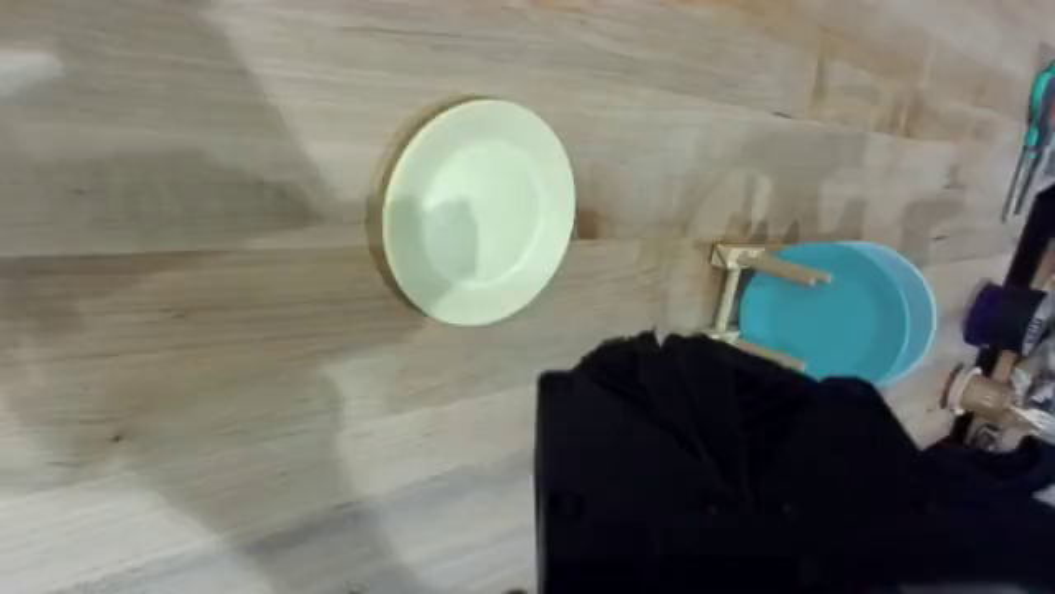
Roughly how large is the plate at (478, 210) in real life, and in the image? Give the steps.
Actual size ~ 11.6 cm
Edges: (424, 315), (522, 106)
Apparent size = sqrt((522 - 424)**2 + (315 - 106)**2) = 231 px
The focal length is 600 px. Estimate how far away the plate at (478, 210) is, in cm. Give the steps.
Distance from the camera = focal length * actual size / apparent size = 600 * 11.6 / 231 = 30.1 cm
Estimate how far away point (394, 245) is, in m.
0.284
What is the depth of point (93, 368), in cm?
22.7
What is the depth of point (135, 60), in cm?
20.8
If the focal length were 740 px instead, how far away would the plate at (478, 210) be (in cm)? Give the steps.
Distance from the camera = focal length * actual size / apparent size = 740 * 11.6 / 231 = 37.2 cm
